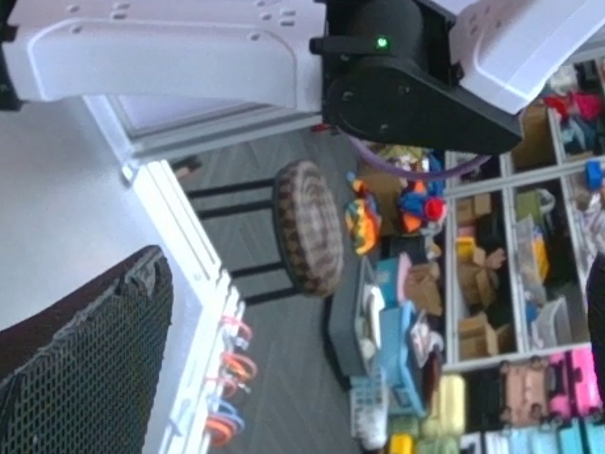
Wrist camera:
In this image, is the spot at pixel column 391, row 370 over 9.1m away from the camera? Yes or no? No.
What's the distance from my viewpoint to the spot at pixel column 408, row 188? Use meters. 5.06
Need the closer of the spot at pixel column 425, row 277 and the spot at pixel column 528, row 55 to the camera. spot at pixel column 528, row 55
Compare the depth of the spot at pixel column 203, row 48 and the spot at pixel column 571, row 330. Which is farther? spot at pixel column 571, row 330
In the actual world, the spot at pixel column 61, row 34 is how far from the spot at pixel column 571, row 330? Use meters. 4.44
